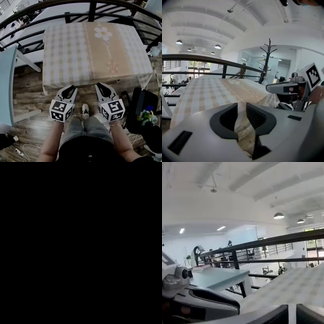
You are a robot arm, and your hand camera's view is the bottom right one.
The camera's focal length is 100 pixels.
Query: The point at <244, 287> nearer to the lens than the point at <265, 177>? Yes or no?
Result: Yes
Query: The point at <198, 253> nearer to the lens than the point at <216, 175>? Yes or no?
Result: Yes
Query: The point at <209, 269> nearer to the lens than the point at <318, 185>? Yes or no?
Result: Yes
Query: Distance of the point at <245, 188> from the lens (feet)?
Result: 15.2 ft
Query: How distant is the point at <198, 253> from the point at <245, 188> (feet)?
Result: 12.4 ft
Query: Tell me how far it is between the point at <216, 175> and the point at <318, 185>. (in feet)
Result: 13.6 ft
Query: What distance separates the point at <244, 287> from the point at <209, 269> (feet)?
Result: 2.5 ft
